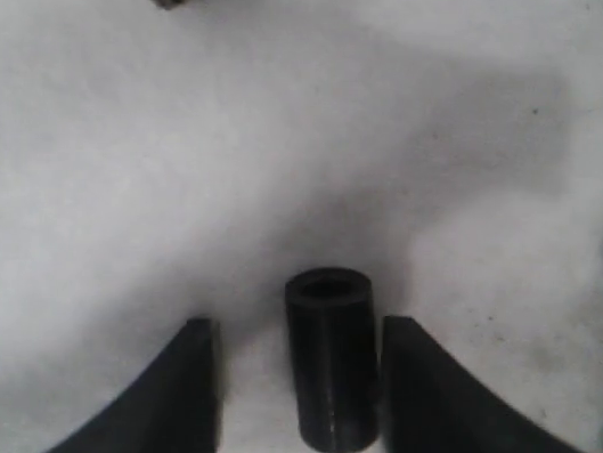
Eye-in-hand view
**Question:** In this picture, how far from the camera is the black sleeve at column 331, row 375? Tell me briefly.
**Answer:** I'd say 113 mm.

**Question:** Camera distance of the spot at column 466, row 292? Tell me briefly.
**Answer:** It's roughly 137 mm from the lens.

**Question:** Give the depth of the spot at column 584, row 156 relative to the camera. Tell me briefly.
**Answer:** I'd estimate 132 mm.

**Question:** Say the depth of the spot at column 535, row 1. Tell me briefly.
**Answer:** It's 118 mm away.

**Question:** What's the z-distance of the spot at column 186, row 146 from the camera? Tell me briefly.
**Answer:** Close to 112 mm.

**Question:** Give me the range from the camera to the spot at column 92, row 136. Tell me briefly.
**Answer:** 108 mm or so.

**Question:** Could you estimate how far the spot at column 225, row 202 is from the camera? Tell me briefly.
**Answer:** The depth is 118 mm.

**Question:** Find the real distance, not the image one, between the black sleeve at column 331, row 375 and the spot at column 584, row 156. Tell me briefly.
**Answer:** That's roughly 78 mm.

